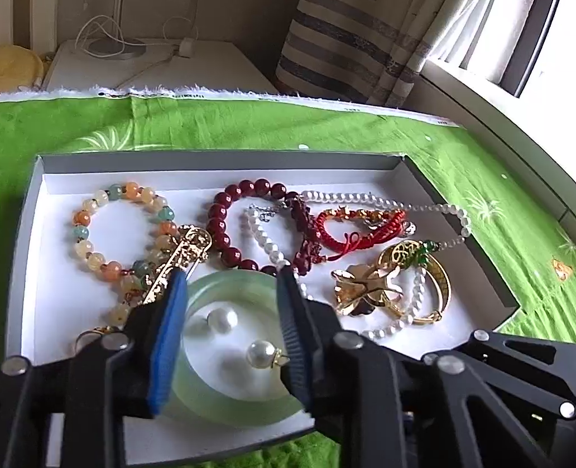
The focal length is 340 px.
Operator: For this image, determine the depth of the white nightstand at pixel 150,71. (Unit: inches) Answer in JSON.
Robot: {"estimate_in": 24.9}
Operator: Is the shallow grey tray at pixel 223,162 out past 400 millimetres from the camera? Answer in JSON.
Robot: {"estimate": false}
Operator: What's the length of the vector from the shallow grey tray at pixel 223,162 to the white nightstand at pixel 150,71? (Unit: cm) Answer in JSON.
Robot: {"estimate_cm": 56.6}
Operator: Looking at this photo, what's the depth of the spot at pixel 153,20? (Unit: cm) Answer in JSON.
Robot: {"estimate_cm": 74.9}
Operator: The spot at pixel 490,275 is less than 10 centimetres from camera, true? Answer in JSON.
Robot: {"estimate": false}
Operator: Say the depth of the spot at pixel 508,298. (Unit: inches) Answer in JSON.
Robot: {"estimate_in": 8.3}
